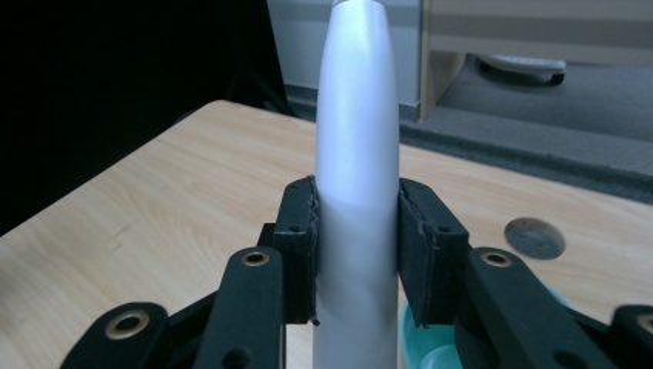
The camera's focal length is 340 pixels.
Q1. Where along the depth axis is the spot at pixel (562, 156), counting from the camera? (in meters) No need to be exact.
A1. Around 1.21 m

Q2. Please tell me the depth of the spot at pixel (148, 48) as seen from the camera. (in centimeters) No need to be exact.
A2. Around 108 cm

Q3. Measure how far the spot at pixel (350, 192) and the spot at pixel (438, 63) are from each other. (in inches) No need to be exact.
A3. Around 61 in

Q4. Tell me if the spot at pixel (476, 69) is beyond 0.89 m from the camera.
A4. Yep

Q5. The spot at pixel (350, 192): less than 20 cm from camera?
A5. Yep

